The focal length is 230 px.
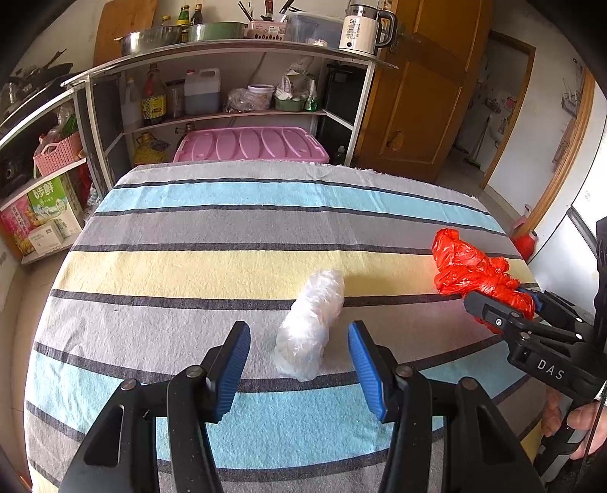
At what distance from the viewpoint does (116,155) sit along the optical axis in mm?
679

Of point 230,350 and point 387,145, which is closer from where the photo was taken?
point 230,350

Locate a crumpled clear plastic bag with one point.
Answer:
(311, 322)

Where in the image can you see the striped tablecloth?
[228,228]

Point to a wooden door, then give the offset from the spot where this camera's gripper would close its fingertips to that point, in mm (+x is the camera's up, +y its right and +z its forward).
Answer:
(414, 95), offset (910, 581, 726)

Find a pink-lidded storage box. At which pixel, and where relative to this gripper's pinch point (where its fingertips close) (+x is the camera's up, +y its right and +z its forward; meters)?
(250,144), offset (0.472, -0.182, 0.620)

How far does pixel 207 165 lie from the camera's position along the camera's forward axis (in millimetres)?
252

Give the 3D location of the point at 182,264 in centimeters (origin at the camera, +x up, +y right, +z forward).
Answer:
(0.0, -8.8, 15.7)

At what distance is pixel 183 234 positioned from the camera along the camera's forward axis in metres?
0.18

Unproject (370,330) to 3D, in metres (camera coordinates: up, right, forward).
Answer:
(-0.043, 0.046, 0.145)

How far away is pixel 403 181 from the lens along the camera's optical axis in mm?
296

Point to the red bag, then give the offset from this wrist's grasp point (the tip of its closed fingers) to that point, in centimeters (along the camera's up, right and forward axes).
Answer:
(467, 269), offset (3.1, 13.6, 2.6)

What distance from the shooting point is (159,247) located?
0.16 m

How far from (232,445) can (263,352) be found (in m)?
0.06

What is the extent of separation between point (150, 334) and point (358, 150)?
3.927ft

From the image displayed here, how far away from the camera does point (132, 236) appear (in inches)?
6.57

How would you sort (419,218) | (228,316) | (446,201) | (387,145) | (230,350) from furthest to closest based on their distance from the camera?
1. (387,145)
2. (446,201)
3. (419,218)
4. (228,316)
5. (230,350)

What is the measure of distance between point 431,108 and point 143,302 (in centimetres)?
148.6

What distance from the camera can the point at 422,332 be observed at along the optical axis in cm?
14.8

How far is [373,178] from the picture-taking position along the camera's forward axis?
0.28 metres

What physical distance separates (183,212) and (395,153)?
1.28 m

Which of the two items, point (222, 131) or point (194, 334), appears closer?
point (194, 334)
